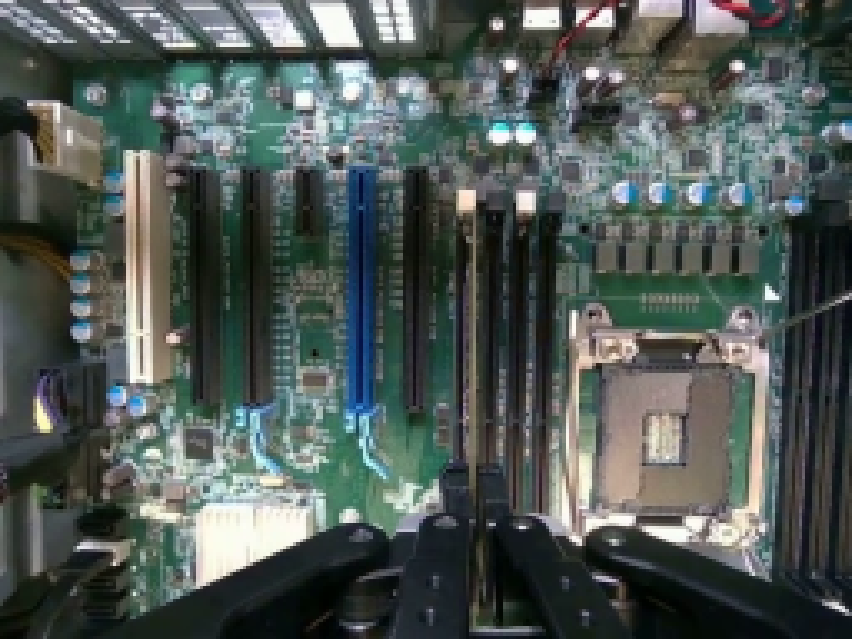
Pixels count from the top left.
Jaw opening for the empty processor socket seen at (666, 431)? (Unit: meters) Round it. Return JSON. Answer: {"estimate_m": 0.05}
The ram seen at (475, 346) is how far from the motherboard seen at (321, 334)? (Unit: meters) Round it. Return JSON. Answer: {"estimate_m": 0.06}
